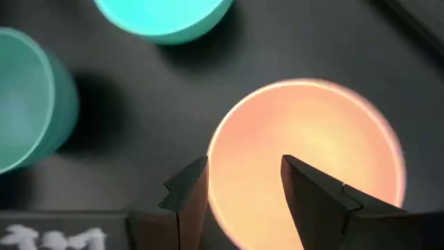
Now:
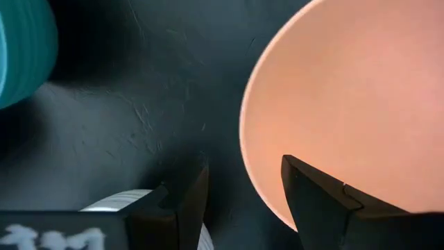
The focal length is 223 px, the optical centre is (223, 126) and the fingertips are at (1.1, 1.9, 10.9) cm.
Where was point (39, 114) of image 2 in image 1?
[35, 181]
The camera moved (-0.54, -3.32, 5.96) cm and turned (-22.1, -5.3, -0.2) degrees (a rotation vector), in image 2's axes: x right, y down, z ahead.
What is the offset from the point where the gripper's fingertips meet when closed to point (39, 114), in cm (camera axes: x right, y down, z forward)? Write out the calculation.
Same point in image 1: (35, 181)
Lens distortion: small
Without the rotation = (35, 181) rotated by (22.1, 5.3, 0.2) degrees = (71, 92)
Parallax in x = 71 - 39 = 32 px
Pixels from centre = 71 - 223 = -152 px
Depth = (focal length × move right - pixels from centre × move ahead) / parallax = (223 × (-0.54) - (-152) × 5.96) / 32 = (-120.42 - (-905.92)) / 32 = 785.5 / 32 = 24.5 cm
Right of the camera ≈ -20.5 cm
Down from the camera ≈ -1.3 cm
From the fingertips = (right, down, depth) - fingertips = (-20.5, -1.3, 24.5) - (1.1, 1.9, 10.9) = (-21.6, -3.2, 13.6) cm
Between the fingers? no
